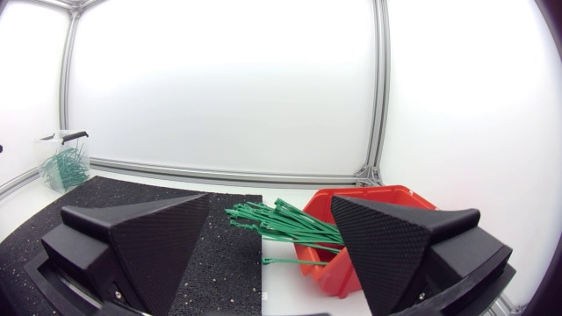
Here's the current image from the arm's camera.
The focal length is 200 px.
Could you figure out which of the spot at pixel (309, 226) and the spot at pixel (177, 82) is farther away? spot at pixel (177, 82)
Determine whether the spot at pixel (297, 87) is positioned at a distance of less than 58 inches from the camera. yes
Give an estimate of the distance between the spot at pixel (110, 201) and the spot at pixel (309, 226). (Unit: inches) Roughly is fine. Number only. 19
